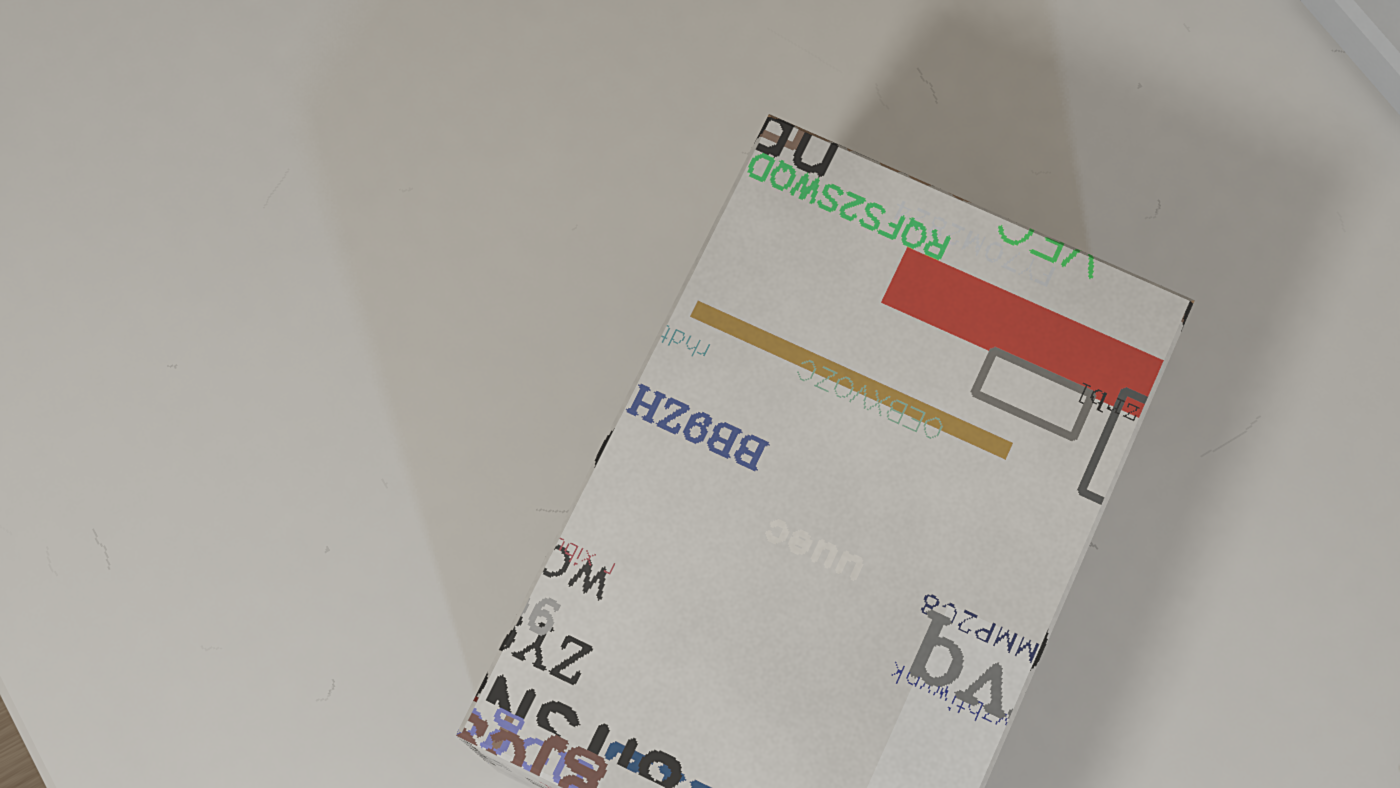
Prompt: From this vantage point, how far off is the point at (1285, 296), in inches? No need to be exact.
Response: 16 in

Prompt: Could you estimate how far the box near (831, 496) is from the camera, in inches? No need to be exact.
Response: 12 in

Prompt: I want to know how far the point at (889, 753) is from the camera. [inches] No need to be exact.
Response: 12 in

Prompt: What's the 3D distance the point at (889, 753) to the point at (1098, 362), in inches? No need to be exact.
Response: 3 in

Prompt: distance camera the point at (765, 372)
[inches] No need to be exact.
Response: 13 in

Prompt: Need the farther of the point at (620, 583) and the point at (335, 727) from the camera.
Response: the point at (335, 727)

